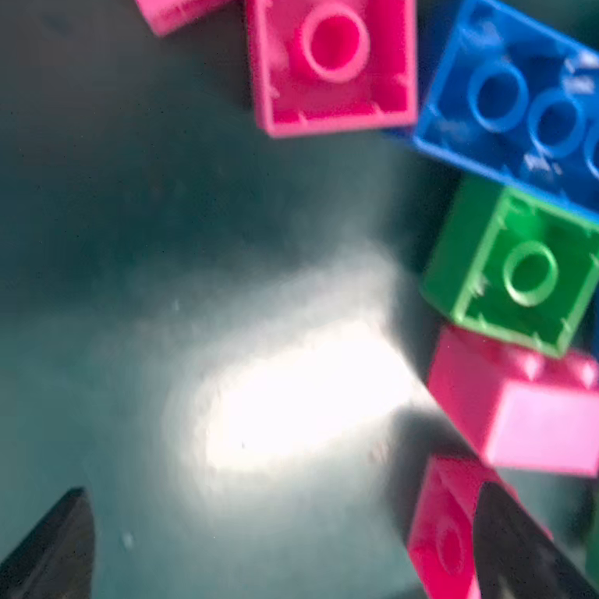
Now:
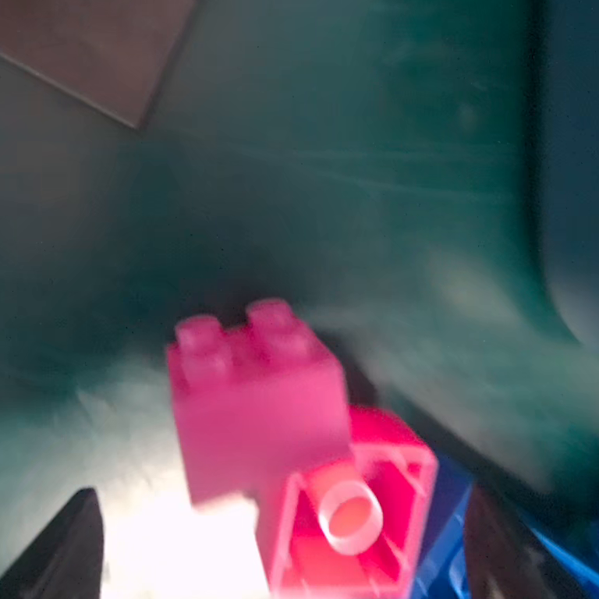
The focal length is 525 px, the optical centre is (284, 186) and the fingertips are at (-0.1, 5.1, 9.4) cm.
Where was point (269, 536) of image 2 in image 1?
[250, 69]
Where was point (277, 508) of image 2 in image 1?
[251, 35]
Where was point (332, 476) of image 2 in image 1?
[305, 1]
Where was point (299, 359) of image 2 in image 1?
out of view
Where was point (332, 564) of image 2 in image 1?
[330, 98]
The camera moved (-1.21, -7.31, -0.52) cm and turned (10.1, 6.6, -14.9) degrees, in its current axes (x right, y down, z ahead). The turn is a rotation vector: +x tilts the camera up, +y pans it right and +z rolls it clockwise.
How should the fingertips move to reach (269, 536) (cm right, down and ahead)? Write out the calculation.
In image 1: (250, 69)
Lens distortion: small
With the camera's turn undone = (250, 69) rotated by (-10.1, -6.6, 14.9) degrees = (210, 149)
Disparity in y = 149 - 536 = -387 px
Pixels from centre = 149 - 186 = -37 px
Depth = (focal length * move down - pixels from centre * move ahead) / disparity = (525 * (-7.31) - (-37) * (-0.52)) / (-387) = (-3837.75 - 19.24) / (-387) = -3856.99 / (-387) = 10.0 cm
Right of the camera ≈ -0.3 cm
Down from the camera ≈ 6.2 cm
Offset = (right, down, depth) - fingertips = (-0.3, 6.2, 10.0) - (-0.1, 5.1, 9.4) = (-0.2, 1.1, 0.6) cm
Between the fingers? maybe
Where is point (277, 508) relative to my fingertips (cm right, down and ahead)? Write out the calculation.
In image 1: (251, 35)
Lens distortion: small
With the camera's turn undone = (251, 35) rotated by (-10.1, -6.6, 14.9) degrees = (220, 118)
Disparity in y = 118 - 508 = -390 px
Pixels from centre = 118 - 186 = -68 px
Depth = (focal length * move down - pixels from centre * move ahead) / disparity = (525 * (-7.31) - (-68) * (-0.52)) / (-390) = (-3837.75 - 35.36) / (-390) = -3873.11 / (-390) = 9.9 cm
Right of the camera ≈ -0.1 cm
Down from the camera ≈ 5.7 cm
Offset = (right, down, depth) - fingertips = (-0.1, 5.7, 9.9) - (-0.1, 5.1, 9.4) = (0.0, 0.6, 0.5) cm
Between the fingers? yes
